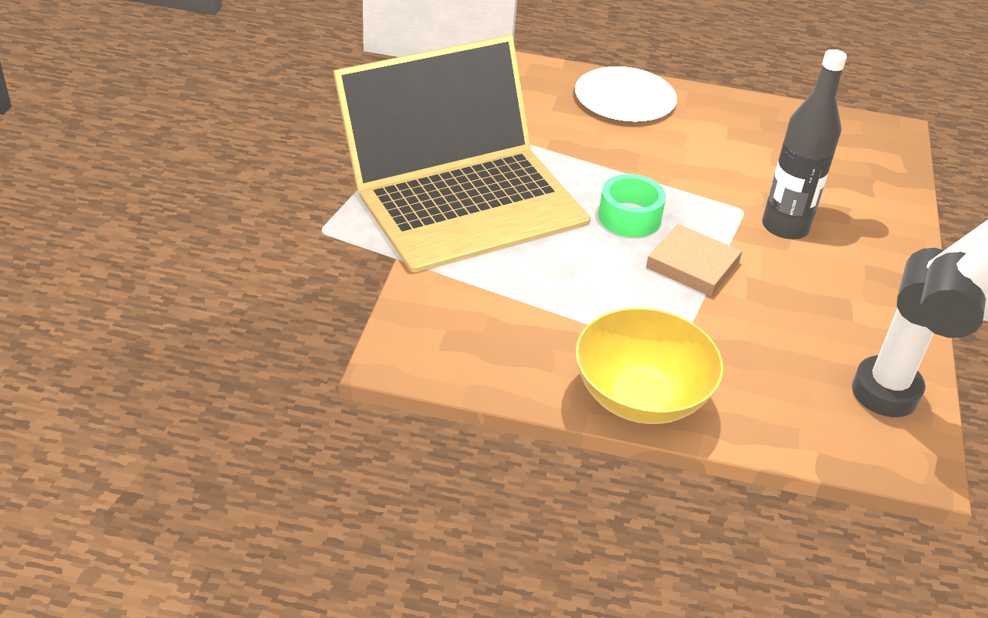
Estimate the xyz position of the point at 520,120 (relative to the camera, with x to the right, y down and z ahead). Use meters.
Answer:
(0.044, -0.308, 1.889)

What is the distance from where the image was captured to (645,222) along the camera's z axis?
175.3cm

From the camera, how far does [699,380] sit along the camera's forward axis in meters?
1.51

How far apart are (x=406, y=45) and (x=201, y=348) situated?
128.5cm

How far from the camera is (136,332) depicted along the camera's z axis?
2463 mm

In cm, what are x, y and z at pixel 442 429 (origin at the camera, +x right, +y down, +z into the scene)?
(-10.3, 24.1, 231.4)

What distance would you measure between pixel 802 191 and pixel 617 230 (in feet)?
0.92

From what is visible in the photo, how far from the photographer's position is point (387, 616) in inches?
78.27

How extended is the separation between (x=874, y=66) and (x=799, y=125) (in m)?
2.02

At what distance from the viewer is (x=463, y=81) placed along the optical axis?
1834 mm

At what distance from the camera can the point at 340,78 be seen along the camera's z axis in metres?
1.75

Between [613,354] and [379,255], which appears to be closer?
[613,354]

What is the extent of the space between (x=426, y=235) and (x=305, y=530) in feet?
2.26

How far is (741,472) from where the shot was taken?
1.45 m

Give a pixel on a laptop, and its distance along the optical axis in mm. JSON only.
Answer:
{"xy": [449, 154], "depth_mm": 1847}

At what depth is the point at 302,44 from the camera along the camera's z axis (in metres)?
3.39

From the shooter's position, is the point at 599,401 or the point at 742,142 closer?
the point at 599,401

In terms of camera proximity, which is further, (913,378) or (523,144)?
(523,144)
